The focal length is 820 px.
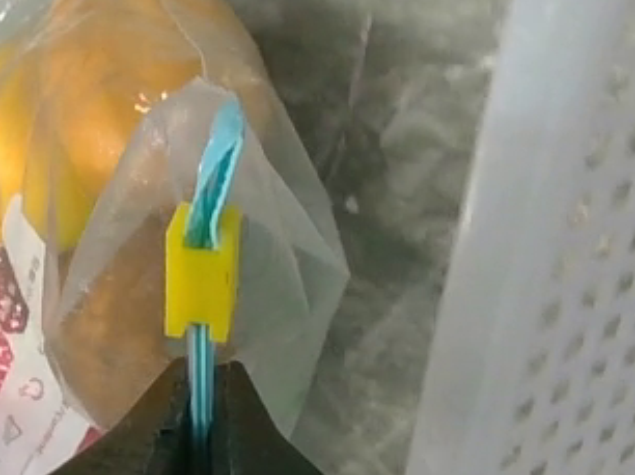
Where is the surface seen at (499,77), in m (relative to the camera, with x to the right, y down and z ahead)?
(0.028, -0.025, 0.132)

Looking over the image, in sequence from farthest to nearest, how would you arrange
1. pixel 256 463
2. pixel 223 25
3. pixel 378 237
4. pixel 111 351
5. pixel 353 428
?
pixel 353 428, pixel 378 237, pixel 223 25, pixel 111 351, pixel 256 463

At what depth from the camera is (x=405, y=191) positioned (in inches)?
10.46

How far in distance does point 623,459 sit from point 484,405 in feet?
0.253

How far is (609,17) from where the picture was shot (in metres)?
0.128

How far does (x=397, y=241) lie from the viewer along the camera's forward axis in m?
0.272

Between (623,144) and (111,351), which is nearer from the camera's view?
(623,144)

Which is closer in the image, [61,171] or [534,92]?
[534,92]

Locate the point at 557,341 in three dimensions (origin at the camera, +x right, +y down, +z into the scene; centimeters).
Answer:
(4.5, 2.0, 15.9)

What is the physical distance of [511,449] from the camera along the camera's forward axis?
0.164m

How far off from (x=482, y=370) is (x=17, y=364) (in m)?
0.169

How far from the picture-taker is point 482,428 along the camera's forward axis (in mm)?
154

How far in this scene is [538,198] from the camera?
137mm

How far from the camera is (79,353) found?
0.221 metres

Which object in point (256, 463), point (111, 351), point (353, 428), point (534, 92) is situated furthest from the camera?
point (353, 428)

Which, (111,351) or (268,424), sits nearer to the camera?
(268,424)

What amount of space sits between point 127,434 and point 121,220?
0.359 feet

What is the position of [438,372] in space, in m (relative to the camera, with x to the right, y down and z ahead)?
(0.022, 0.025, 0.151)

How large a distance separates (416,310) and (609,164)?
134 mm

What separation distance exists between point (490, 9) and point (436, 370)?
0.126 m

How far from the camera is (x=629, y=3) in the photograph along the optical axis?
0.130 m

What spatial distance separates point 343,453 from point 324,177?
10.6 cm

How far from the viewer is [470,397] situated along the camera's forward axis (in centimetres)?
15.0
